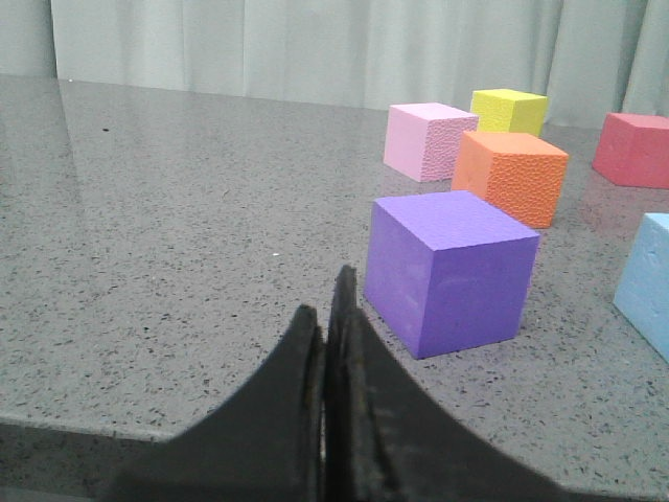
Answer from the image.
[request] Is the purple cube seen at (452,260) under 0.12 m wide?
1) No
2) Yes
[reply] 2
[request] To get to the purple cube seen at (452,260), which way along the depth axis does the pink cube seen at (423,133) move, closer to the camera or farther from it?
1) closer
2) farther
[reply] 1
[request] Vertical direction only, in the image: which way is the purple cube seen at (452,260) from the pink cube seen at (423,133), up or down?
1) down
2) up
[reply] 1
